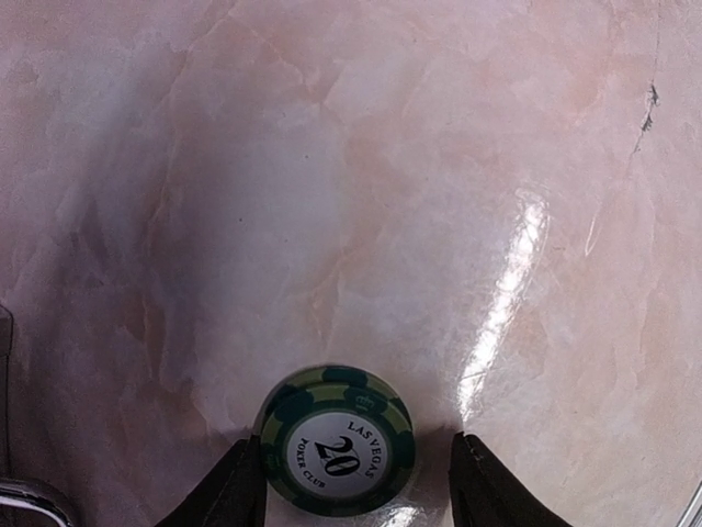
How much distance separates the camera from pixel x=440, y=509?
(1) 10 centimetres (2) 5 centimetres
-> (1)
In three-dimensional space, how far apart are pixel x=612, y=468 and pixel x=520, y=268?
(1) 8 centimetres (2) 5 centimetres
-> (1)
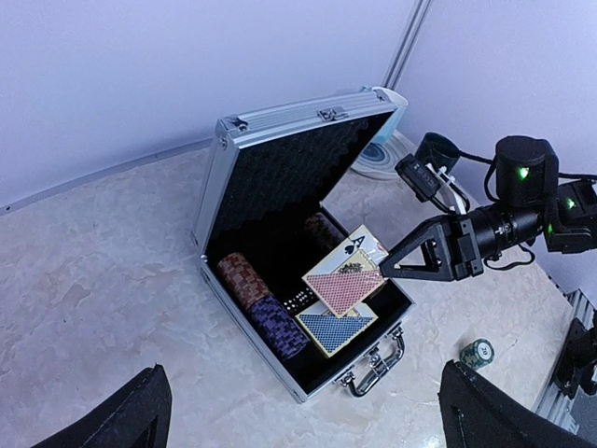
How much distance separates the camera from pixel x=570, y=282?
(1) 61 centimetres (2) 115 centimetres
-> (1)
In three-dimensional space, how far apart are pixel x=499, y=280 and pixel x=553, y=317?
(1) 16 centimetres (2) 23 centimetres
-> (1)
